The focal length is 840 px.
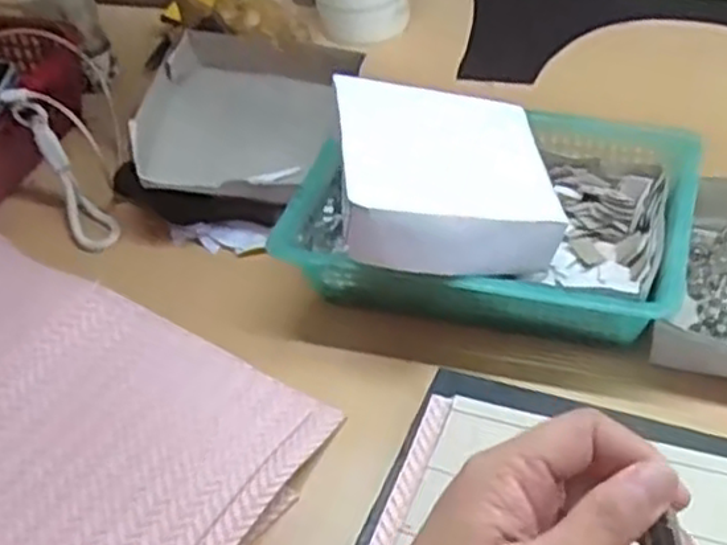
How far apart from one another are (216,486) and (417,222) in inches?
7.08

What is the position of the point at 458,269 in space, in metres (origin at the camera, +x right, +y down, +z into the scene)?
(0.055, -0.002, 0.480)

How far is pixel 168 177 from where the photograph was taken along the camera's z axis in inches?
25.26

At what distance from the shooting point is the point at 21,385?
0.519 meters

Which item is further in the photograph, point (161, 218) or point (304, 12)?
point (304, 12)

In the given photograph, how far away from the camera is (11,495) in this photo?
46.5cm

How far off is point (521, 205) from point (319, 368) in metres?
0.159

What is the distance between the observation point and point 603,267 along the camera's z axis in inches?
21.16

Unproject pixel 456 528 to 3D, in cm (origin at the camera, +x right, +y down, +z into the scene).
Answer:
(2.9, 8.1, 25.9)

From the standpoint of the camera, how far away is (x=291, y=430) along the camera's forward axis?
0.483 metres

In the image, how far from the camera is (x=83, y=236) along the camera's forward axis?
0.629 metres

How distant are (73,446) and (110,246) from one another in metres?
0.182

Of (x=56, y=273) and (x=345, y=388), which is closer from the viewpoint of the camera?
(x=345, y=388)

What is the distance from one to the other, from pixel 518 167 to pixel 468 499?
29.1cm

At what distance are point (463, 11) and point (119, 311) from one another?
445 millimetres

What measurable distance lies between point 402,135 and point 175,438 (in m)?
0.221

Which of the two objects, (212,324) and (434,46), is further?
(434,46)

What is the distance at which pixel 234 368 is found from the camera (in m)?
0.518

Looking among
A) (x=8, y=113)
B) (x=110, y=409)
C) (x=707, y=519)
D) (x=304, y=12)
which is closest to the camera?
(x=707, y=519)

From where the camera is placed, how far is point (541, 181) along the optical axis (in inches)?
19.95

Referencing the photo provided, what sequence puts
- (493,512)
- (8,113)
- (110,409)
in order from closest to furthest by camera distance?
(493,512), (110,409), (8,113)

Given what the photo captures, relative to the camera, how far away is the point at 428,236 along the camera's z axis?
0.466 meters

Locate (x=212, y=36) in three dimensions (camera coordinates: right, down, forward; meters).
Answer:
(-0.118, -0.186, 0.702)
